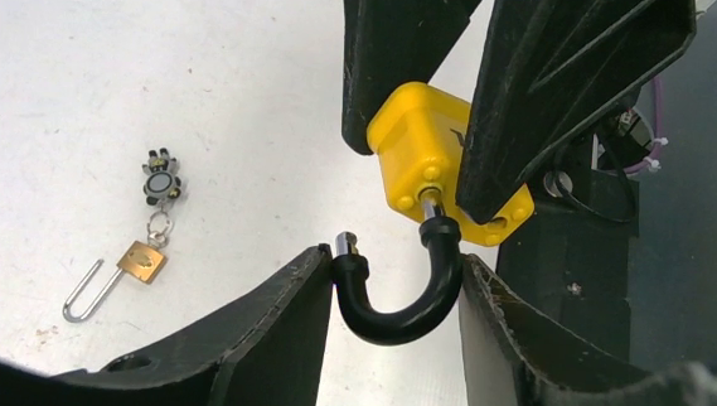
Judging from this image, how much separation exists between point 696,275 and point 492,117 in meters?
0.498

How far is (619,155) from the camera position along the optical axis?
1.813 ft

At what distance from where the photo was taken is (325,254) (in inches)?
5.65

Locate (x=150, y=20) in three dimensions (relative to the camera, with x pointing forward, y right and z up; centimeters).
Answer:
(58.2, -21.3, 18.8)

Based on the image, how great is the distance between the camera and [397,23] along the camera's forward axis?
6.54 inches

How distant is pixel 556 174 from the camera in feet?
1.728

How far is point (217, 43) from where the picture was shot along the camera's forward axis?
1.893ft

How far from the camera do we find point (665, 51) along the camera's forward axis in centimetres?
14.0

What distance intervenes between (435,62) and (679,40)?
75 millimetres

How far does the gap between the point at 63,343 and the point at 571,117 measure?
1.457 feet

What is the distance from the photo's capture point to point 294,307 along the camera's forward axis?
0.105 meters

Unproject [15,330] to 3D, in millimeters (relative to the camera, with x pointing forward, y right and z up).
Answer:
(455, -268, -101)

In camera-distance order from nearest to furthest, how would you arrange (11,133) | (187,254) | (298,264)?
(298,264) → (187,254) → (11,133)

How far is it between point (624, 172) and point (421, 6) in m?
0.452

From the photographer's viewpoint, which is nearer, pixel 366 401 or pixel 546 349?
pixel 546 349

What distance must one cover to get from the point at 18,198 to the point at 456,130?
1.539 ft

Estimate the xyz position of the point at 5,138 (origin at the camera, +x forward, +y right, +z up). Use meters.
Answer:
(0.520, -0.316, 0.059)

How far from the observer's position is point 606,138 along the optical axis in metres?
0.559

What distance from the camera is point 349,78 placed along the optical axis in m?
0.168

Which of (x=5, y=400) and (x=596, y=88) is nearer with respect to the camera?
(x=5, y=400)

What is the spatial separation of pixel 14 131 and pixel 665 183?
0.640m

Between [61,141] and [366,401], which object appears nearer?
[366,401]

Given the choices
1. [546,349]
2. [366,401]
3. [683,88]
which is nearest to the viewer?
[546,349]
